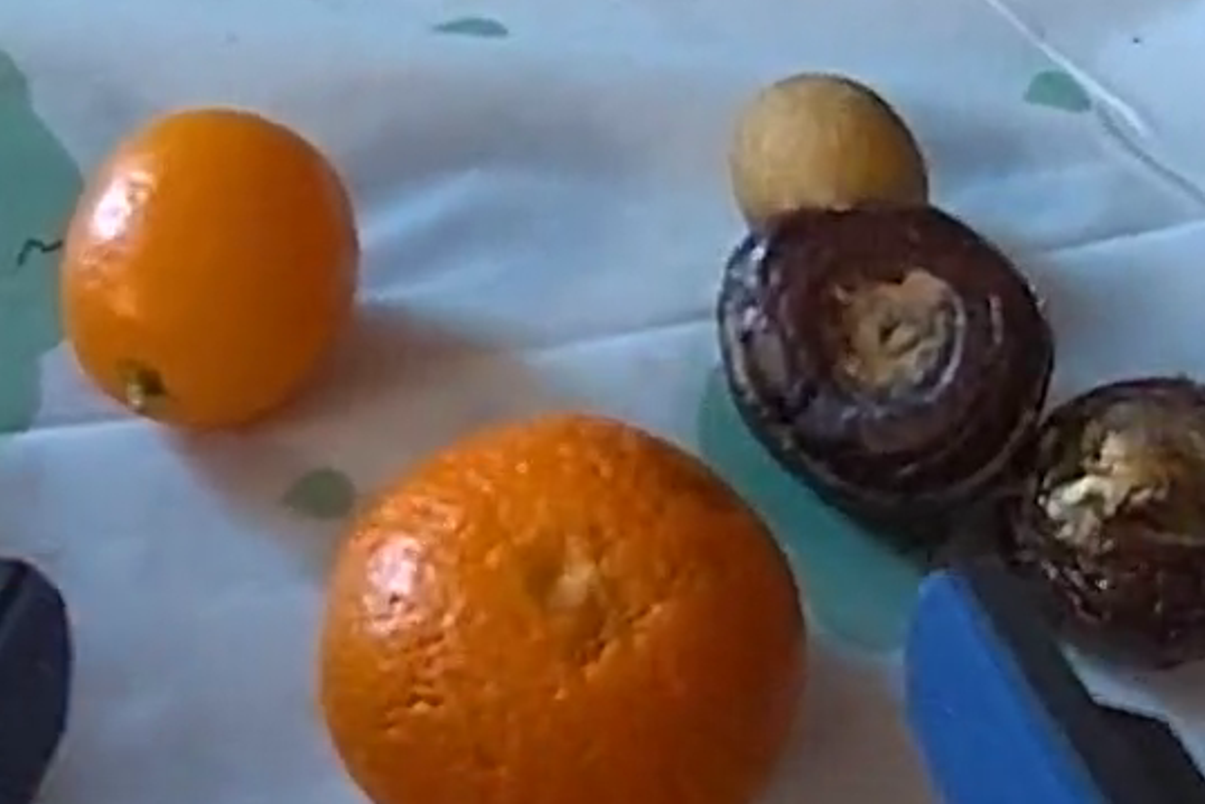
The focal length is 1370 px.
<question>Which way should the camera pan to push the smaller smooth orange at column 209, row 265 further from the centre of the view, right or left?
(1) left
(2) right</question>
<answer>(2)</answer>
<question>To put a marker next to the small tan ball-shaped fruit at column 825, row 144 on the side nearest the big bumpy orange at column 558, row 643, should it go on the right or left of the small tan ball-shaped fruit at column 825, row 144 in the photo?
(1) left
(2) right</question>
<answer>(1)</answer>
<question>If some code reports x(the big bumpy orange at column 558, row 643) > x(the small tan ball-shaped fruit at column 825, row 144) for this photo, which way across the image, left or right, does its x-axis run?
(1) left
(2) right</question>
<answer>(1)</answer>
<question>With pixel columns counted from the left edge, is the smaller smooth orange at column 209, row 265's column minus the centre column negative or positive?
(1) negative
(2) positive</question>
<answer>(1)</answer>
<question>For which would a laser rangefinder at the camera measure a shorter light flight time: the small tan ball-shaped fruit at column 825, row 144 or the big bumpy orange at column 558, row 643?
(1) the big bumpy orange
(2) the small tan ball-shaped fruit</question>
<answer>(1)</answer>
